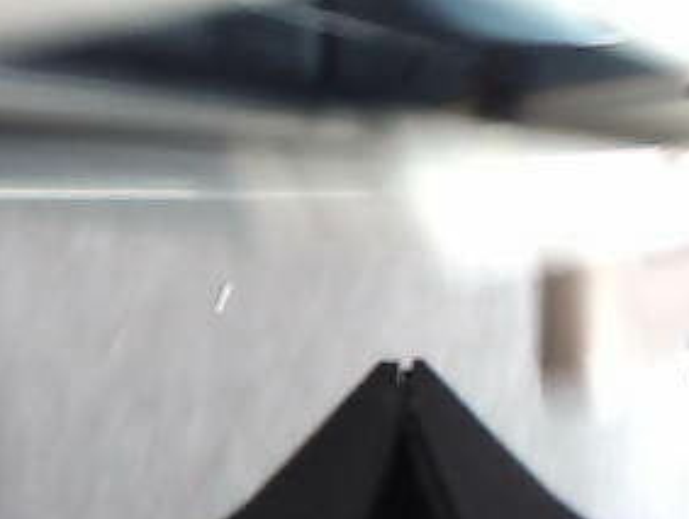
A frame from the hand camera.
[request] What's the distance between the spot at pixel (256, 447) and the spot at pixel (444, 354)?
Options: 265 millimetres | 451 millimetres | 768 millimetres | 155 millimetres
[reply] 155 millimetres
[request] What's the distance between the spot at pixel (6, 420) and the spot at pixel (334, 356)?
Options: 611 millimetres | 165 millimetres | 318 millimetres
[reply] 165 millimetres
[request] What's the distance between the spot at pixel (366, 451) and the spot at pixel (390, 508)?
[reply] 8 millimetres.
[request] Could you estimate how far the spot at pixel (366, 451) is from the camera?
Options: 37 millimetres | 62 millimetres | 183 millimetres | 107 millimetres
[reply] 107 millimetres
[request] Estimate the camera's range to the spot at pixel (390, 508).
Options: 111 millimetres | 56 millimetres | 435 millimetres | 220 millimetres
[reply] 111 millimetres
[request] If I'm looking through this camera, how far away is the spot at pixel (334, 356)?
Options: 299 millimetres | 446 millimetres
[reply] 446 millimetres
[request] The spot at pixel (6, 420) is it farther from camera than the spot at pixel (149, 296)?
Options: No | Yes
[reply] No
[request] Of the spot at pixel (444, 354) and the spot at pixel (256, 447), which lies nearer to the camera?
Options: the spot at pixel (256, 447) | the spot at pixel (444, 354)
[reply] the spot at pixel (256, 447)
